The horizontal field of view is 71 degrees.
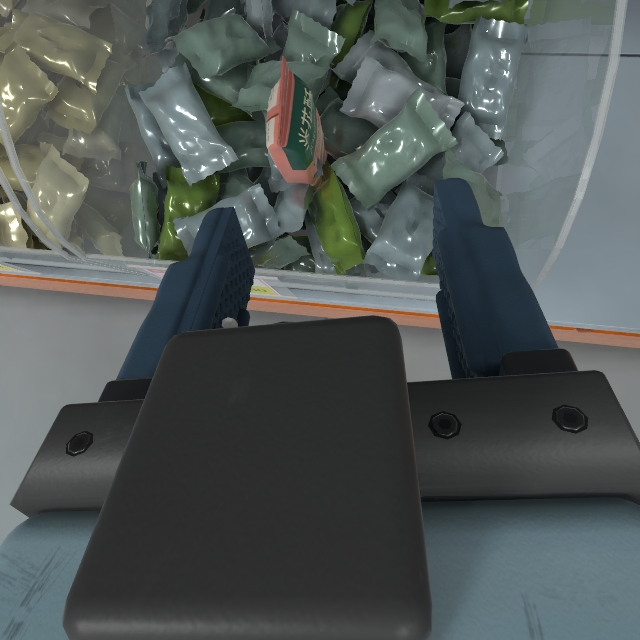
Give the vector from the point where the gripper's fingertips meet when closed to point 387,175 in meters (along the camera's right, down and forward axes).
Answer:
(0.032, -0.049, 0.093)

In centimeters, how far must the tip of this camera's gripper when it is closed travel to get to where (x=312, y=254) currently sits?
14.7

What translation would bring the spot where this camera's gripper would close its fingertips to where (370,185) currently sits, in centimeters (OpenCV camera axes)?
(2.3, -4.5, 9.9)

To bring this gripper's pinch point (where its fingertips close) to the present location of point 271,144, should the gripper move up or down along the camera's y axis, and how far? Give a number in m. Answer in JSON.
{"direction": "up", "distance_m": 0.053}

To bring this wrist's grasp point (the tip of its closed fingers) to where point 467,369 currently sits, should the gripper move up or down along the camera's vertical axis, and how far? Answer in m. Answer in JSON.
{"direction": "down", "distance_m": 0.043}

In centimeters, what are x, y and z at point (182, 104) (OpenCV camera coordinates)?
(-7.9, -12.3, 25.7)

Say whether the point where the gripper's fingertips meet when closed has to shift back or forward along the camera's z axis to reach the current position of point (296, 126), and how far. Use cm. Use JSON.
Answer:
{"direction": "forward", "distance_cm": 6.0}

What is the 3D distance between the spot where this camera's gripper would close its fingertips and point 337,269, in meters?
0.127

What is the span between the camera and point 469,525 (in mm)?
57

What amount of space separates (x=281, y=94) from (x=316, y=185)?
0.071m

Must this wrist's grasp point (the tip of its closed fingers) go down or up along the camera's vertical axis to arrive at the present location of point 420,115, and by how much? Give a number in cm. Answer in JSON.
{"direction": "up", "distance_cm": 7.8}

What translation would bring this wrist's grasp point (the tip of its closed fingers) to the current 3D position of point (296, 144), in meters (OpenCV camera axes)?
(-0.017, -0.053, 0.061)

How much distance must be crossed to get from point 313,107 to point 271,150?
0.035m

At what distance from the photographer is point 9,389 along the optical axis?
0.754 m

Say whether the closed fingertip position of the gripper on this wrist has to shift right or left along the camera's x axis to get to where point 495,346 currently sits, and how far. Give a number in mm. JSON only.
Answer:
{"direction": "right", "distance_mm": 29}

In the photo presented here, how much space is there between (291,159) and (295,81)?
0.035 metres

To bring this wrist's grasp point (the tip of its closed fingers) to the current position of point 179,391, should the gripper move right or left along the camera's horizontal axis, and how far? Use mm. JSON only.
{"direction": "left", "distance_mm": 22}

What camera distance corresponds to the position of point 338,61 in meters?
0.273

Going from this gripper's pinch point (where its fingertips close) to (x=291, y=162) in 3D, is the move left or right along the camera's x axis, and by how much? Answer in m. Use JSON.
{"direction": "left", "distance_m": 0.020}

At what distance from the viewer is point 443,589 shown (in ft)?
0.171
